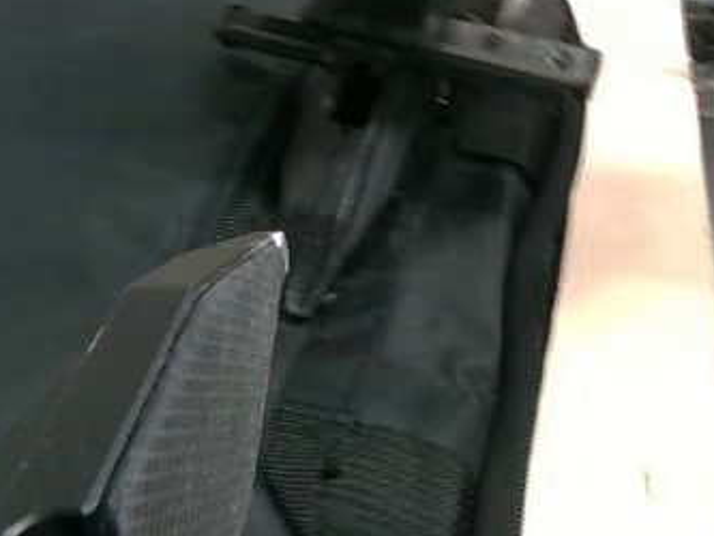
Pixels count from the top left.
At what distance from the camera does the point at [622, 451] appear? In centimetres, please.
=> about 24.6 cm
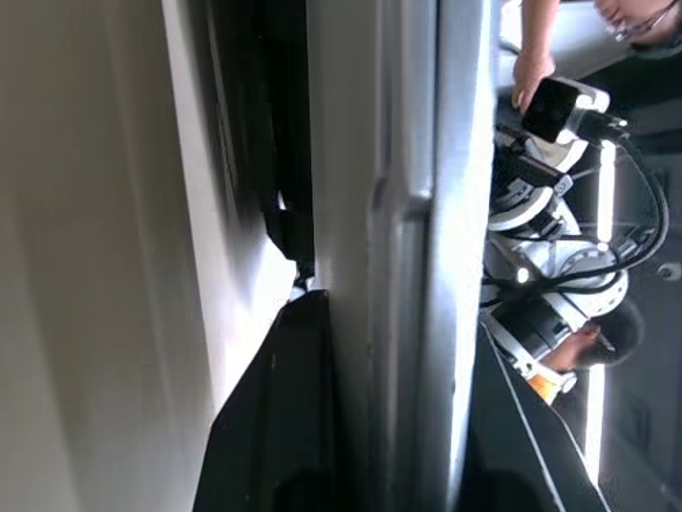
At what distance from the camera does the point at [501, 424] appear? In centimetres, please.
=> about 6.5 cm
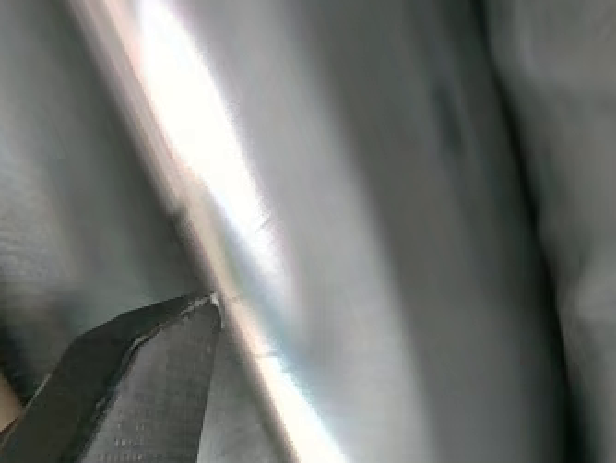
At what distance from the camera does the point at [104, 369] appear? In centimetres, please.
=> about 7.8 cm
